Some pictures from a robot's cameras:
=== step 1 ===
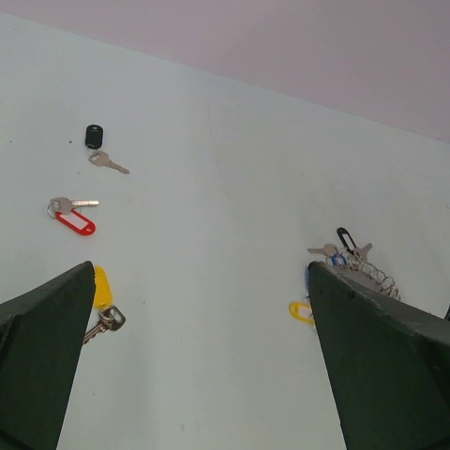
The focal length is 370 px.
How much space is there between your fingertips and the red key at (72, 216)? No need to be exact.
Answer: 12 inches
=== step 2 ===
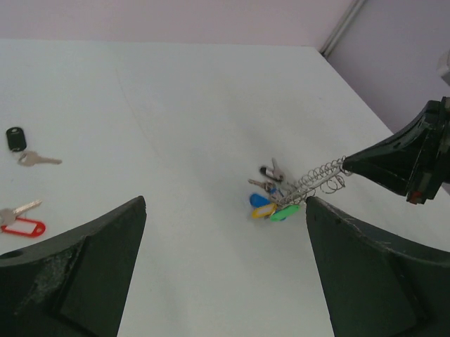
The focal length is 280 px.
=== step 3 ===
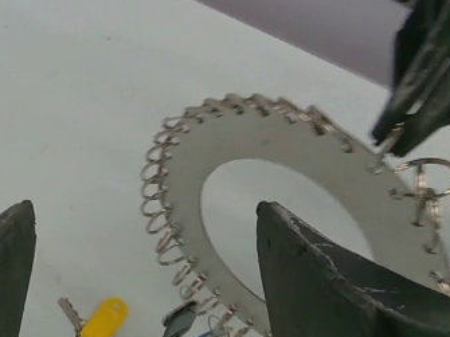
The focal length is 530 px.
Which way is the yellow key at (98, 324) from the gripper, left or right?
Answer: left
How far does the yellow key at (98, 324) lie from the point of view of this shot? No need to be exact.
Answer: 16 inches
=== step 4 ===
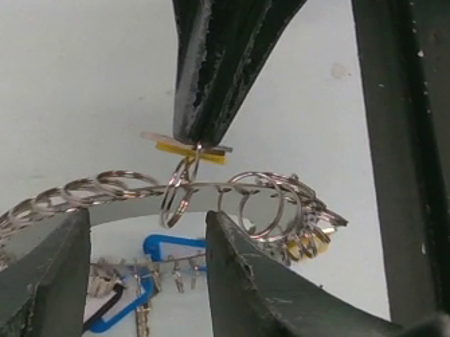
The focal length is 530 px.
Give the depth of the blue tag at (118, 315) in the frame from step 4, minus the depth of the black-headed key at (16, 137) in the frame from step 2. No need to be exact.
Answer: -3 inches
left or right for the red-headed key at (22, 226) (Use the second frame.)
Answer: left
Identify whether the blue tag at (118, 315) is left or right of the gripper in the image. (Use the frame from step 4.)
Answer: left
